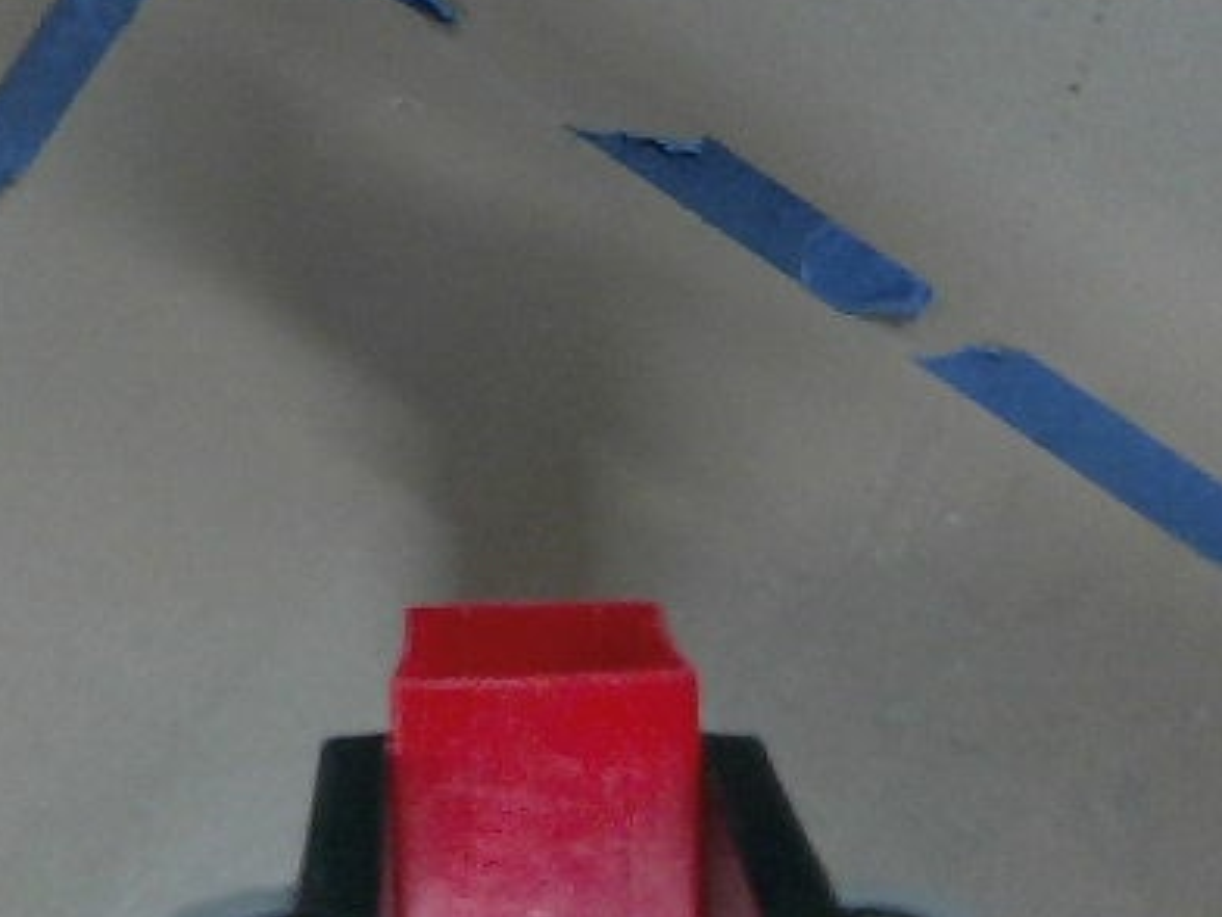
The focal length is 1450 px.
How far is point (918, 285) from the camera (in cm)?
20.5
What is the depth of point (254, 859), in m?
0.21
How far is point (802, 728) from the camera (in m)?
0.21
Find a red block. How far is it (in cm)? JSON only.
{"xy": [547, 756], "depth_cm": 13.6}
